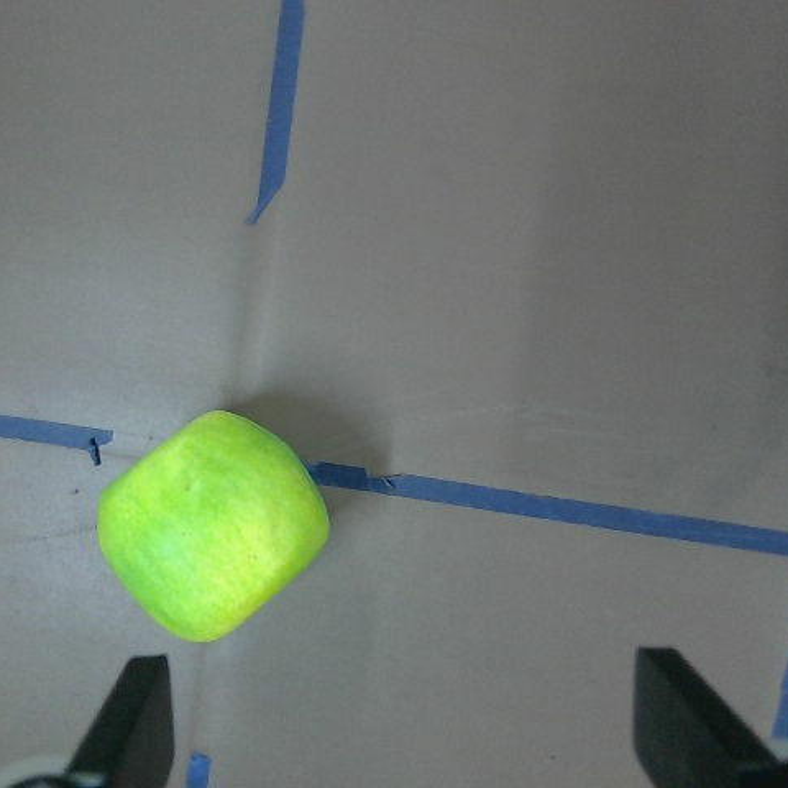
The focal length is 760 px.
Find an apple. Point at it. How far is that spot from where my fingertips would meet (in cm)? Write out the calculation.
Where the fingertips would meet: pixel (397, 669), depth ≈ 16.0 cm
Apple: pixel (212, 524), depth ≈ 26.0 cm
Forward = object depth - fingertip depth = 26.0 - 16.0 = 10.0 cm
Right of the fingertips ≈ -5.6 cm
Down from the fingertips ≈ -1.3 cm
Straight-line distance = √(forward² + right² + down²) = √(10.0² + (-5.6)² + (-1.3)²) = 11.5 cm
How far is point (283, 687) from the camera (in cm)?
33.6
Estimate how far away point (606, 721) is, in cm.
32.5
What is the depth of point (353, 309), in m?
0.313
